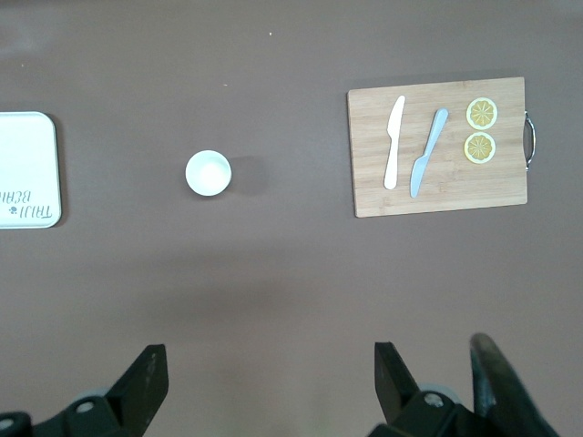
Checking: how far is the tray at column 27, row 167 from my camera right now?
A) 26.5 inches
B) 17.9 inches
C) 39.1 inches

A) 26.5 inches

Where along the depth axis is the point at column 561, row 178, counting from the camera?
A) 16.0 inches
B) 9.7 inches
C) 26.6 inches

C) 26.6 inches

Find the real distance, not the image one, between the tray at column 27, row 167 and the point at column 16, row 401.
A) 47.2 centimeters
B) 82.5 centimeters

A) 47.2 centimeters

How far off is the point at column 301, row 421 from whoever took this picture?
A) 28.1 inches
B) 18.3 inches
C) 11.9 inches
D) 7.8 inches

A) 28.1 inches

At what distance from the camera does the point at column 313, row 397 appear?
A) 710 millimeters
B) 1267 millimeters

A) 710 millimeters

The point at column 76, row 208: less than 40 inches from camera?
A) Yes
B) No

A) Yes

